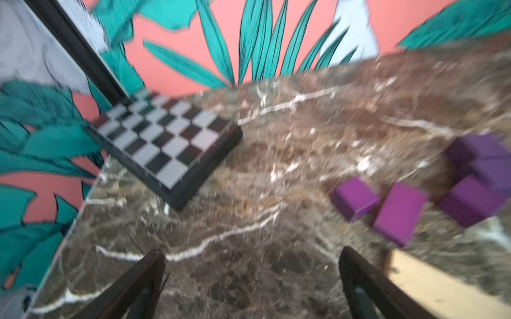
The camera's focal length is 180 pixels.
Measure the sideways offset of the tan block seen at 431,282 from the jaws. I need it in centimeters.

14.2 cm to the right

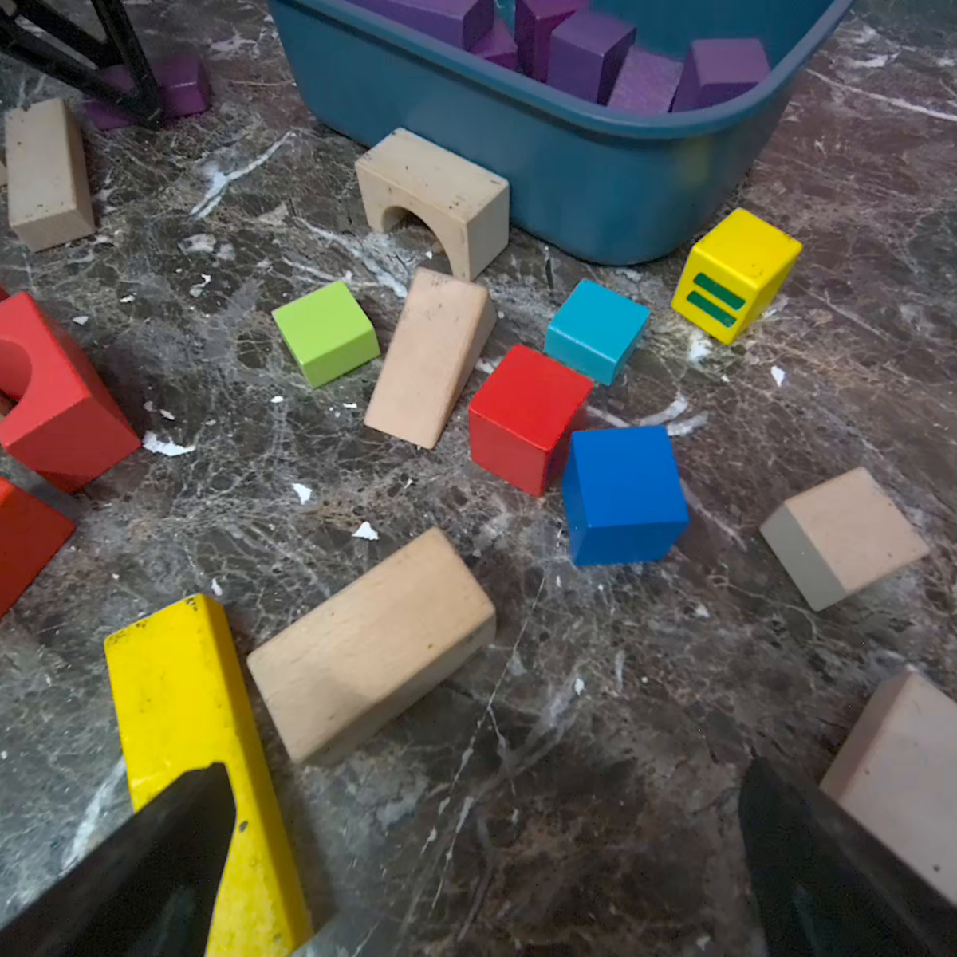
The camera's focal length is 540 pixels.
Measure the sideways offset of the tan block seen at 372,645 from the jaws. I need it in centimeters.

2.8 cm to the left

